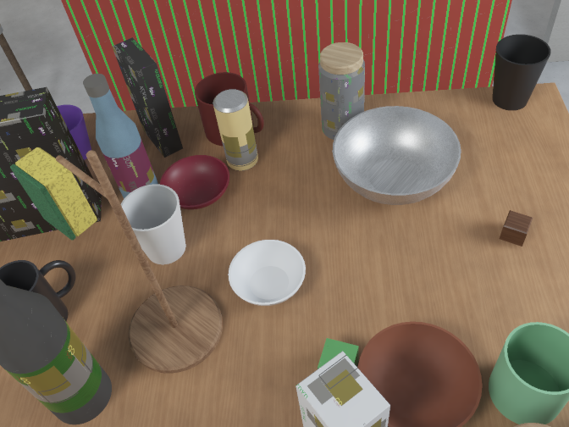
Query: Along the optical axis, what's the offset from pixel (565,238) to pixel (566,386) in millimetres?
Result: -164 mm
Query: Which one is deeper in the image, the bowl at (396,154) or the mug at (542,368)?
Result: the bowl
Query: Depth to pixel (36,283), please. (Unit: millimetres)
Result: 732 mm
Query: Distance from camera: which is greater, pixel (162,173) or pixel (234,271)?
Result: pixel (162,173)
